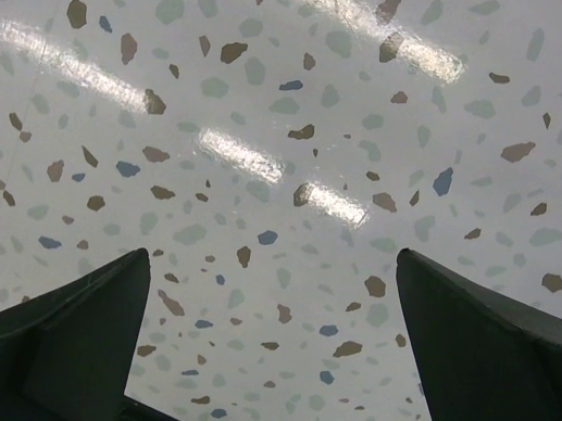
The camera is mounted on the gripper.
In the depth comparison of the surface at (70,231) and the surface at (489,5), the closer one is the surface at (489,5).
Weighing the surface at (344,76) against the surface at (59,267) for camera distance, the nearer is the surface at (344,76).
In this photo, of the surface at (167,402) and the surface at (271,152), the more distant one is the surface at (167,402).
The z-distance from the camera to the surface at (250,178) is 324 millimeters.
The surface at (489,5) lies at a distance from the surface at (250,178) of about 196 millimeters.
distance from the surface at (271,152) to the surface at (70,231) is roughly 183 millimeters
